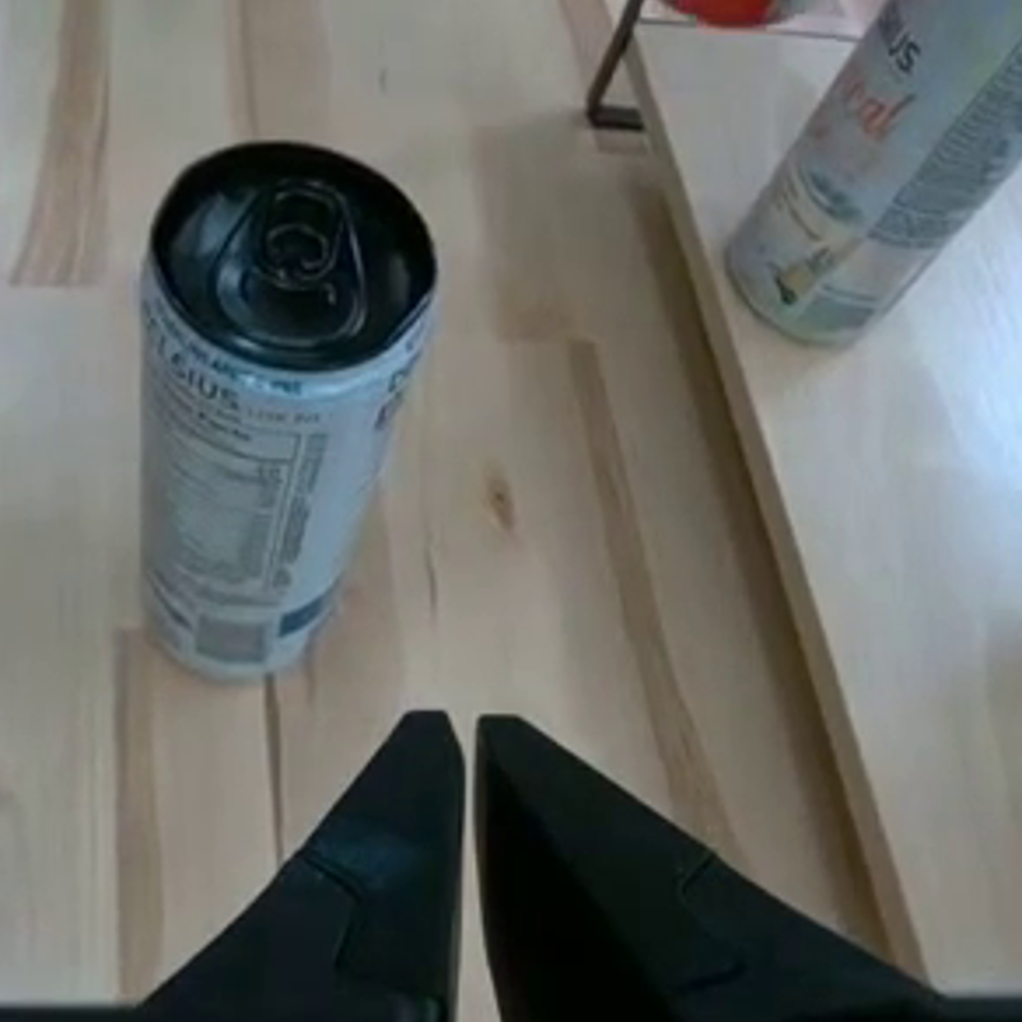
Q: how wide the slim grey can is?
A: 5 cm
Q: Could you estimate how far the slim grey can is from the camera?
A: 22 cm
